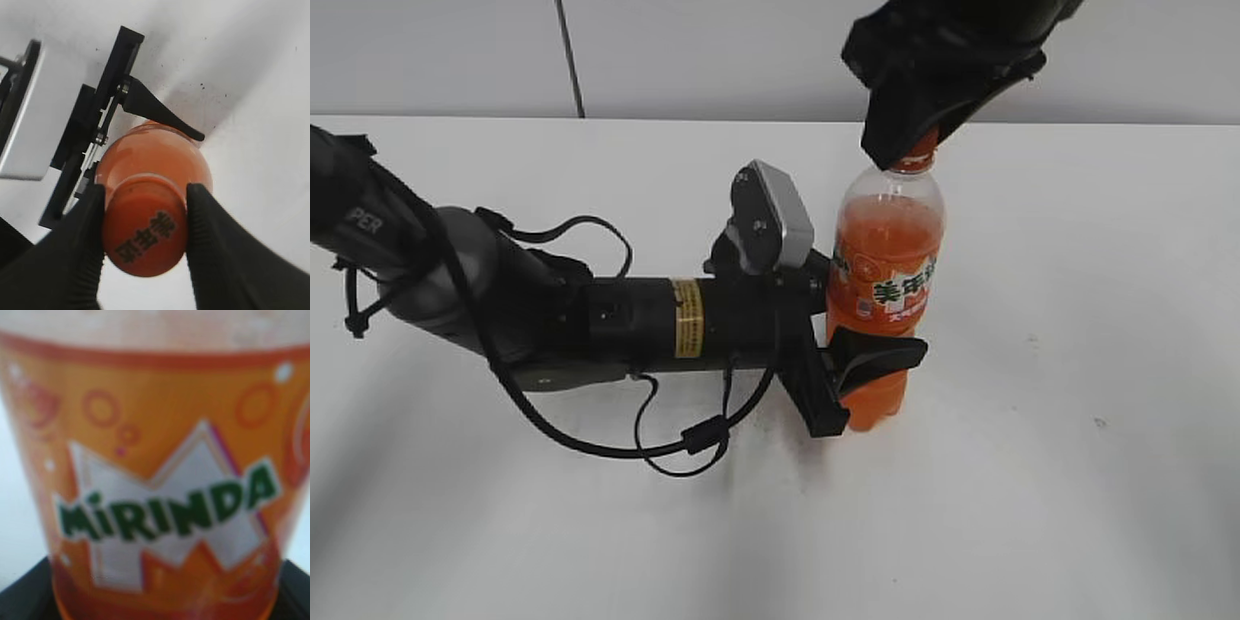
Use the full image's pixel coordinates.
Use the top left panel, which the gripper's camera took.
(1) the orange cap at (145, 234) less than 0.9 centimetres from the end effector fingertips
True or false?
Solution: False.
